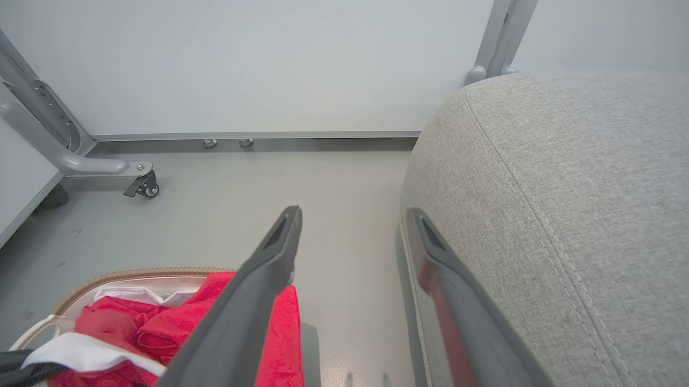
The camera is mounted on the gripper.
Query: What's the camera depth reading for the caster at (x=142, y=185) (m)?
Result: Approximately 0.591 m.
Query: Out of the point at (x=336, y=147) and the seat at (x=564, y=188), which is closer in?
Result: the seat at (x=564, y=188)
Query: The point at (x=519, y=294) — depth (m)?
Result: The camera is 0.166 m from the point at (x=519, y=294).
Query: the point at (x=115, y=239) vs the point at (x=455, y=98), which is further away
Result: That would be the point at (x=115, y=239).
